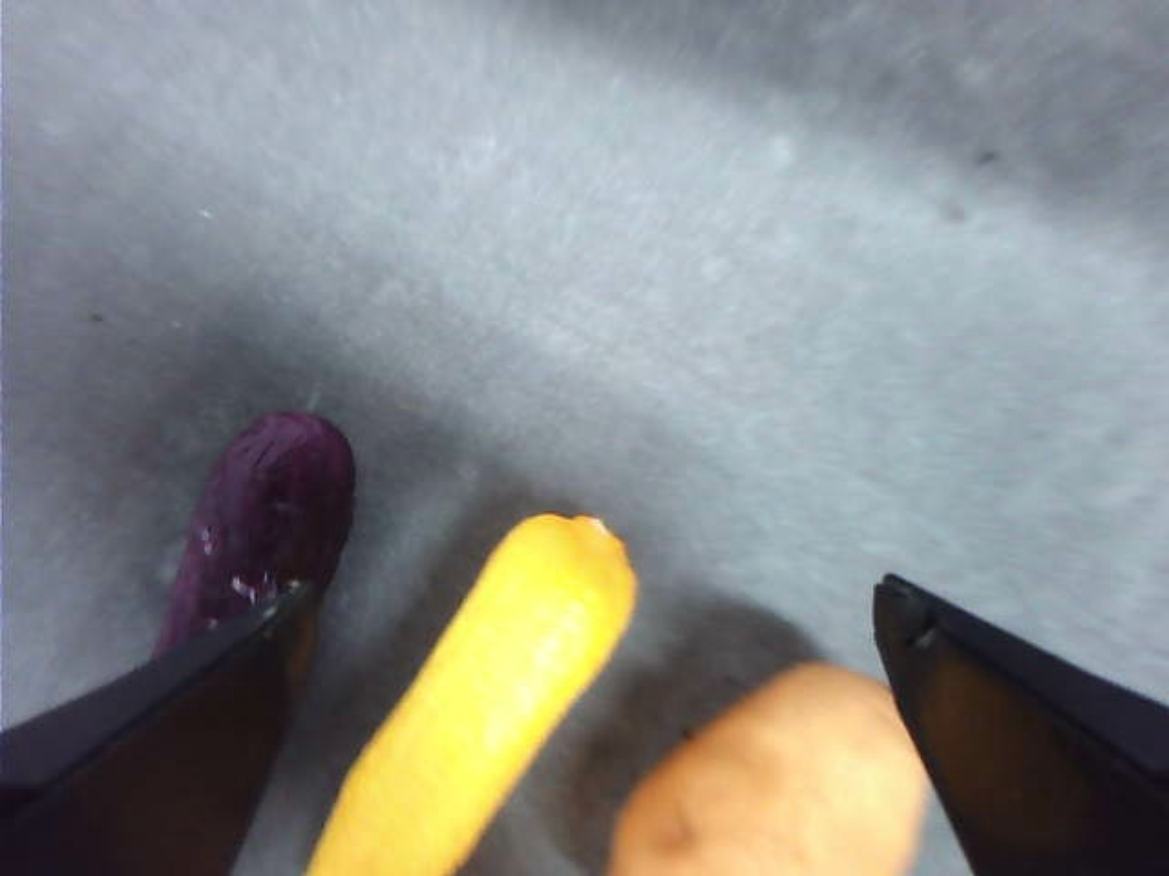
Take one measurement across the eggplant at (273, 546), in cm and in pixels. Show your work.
Physical size ≈ 4.3 cm
Opposite edges: (193, 517), (335, 569)
Size in the image = √((335 − 193)² + (569 − 517)²) = 151 px
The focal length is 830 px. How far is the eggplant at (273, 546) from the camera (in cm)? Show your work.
Depth = focal length × physical size ÷ size in the image = 830 × 4.3 ÷ 151 = 23.6 cm
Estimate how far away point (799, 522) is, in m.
0.266
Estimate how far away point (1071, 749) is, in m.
0.072
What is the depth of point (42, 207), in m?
0.303
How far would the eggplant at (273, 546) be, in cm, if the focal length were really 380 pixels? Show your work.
Depth = focal length × physical size ÷ size in the image = 380 × 4.3 ÷ 151 = 10.8 cm
